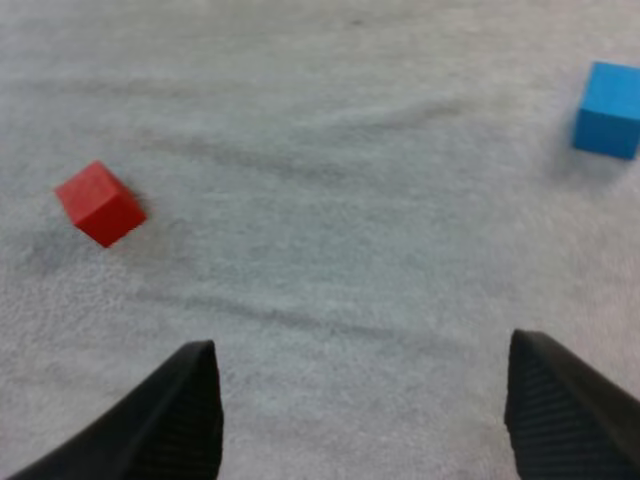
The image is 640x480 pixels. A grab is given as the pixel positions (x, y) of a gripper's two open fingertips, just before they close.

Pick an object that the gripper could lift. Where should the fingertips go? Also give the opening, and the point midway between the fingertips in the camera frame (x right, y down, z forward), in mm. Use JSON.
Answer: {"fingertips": [[74, 235], [143, 186]], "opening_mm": 62, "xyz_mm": [-165, -29, 463]}

